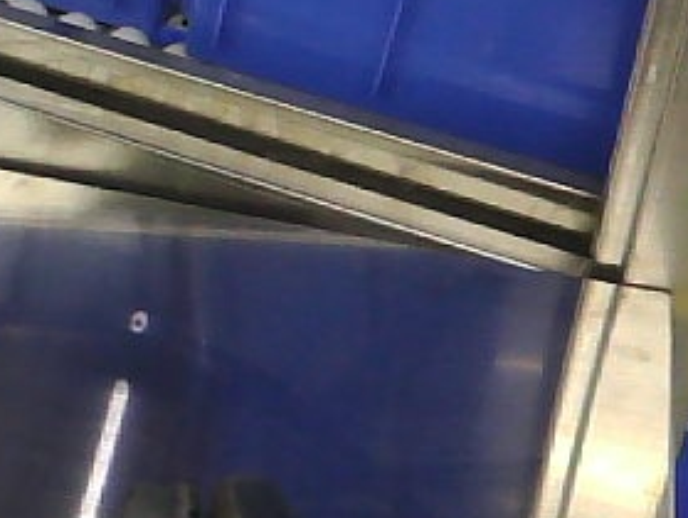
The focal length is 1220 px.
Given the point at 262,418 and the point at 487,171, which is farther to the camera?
the point at 487,171

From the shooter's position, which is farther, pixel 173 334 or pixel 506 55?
pixel 506 55

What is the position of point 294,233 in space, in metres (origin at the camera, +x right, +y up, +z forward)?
(-0.026, 0.014, 0.656)

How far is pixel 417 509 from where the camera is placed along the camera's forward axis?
47.5 cm

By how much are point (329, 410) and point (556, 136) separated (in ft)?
0.873

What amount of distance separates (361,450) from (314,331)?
88mm

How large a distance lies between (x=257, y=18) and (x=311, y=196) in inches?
4.74

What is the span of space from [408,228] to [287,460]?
0.705 feet

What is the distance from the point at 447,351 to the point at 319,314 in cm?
6.4

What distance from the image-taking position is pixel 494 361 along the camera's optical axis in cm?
56.8

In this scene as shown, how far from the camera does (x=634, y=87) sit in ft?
1.951

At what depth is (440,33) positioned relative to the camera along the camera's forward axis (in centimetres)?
69.7

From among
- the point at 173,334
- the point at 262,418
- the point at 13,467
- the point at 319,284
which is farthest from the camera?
the point at 319,284

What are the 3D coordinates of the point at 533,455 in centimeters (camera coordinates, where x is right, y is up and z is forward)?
(7.7, -8.0, 51.2)

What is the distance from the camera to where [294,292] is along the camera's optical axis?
0.604 m

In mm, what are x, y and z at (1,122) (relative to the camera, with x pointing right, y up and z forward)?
(-196, 79, 685)

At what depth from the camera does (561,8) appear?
67.5cm

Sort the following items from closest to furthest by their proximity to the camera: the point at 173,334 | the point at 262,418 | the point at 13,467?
the point at 13,467
the point at 262,418
the point at 173,334

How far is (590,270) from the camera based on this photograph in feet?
2.134

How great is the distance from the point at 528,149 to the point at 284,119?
0.471 ft

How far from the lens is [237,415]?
0.512m

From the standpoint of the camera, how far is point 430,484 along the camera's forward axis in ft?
1.604
